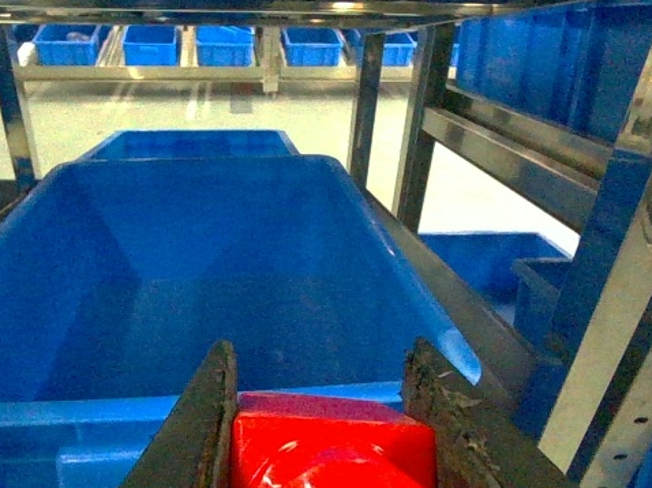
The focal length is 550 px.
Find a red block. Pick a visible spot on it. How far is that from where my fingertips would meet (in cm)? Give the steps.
Where the fingertips would meet: at (319, 360), depth ≈ 10.1 cm
Red block: at (330, 476), depth ≈ 6.9 cm
Ahead = object depth − fingertip depth = 6.9 − 10.1 = -3.2 cm
Right of the fingertips ≈ -0.1 cm
Down from the fingertips ≈ 0.7 cm
Straight-line distance = √(ahead² + right² + down²) = √((-3.2)² + (-0.1)² + 0.7²) = 3.3 cm
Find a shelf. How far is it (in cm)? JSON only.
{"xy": [430, 127], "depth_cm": 100.7}
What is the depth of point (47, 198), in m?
0.563
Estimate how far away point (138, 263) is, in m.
0.705
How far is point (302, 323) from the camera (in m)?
0.624
